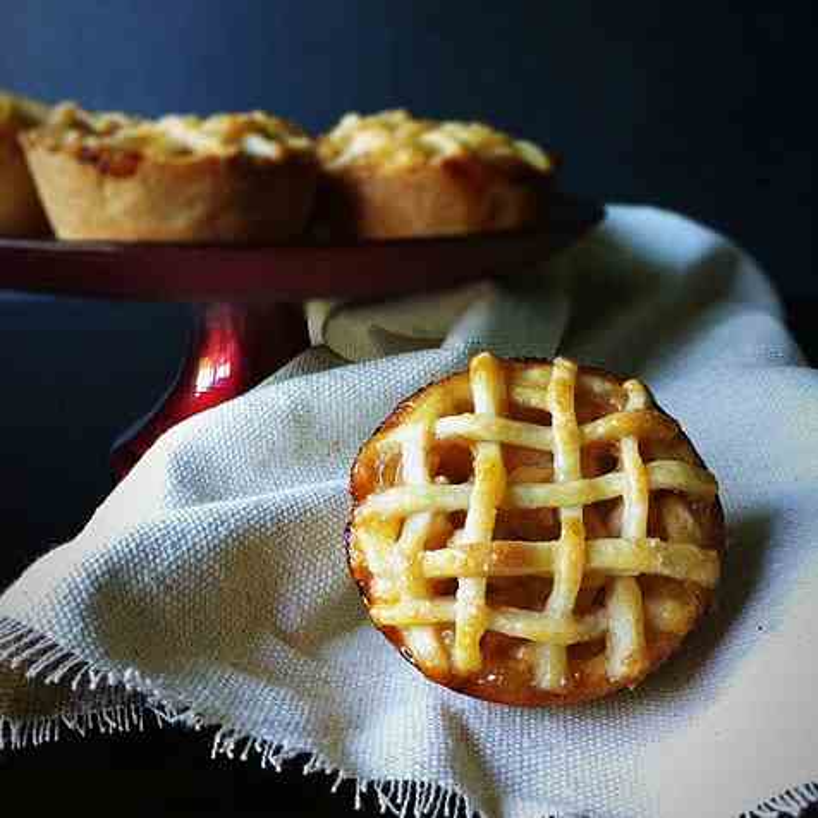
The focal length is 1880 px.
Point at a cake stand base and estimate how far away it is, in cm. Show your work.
Pixel: (219, 366)
Edge pixels: (112, 459), (299, 305)
Apparent size = √((299 - 112)² + (459 - 305)²) = 242 px
Real size ≈ 6.9 cm
Distance = focal length × real size / apparent size = 1880 × 6.9 / 242 = 53.6 cm
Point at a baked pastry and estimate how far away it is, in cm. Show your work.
Pixel: (533, 531)
Edge pixels: (354, 500), (719, 562)
Apparent size = √((719 - 354)² + (562 - 500)²) = 370 px
Real size ≈ 7.9 cm
Distance = focal length × real size / apparent size = 1880 × 7.9 / 370 = 40.1 cm
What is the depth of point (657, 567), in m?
0.39
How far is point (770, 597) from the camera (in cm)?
41.1
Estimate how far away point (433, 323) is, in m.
0.57
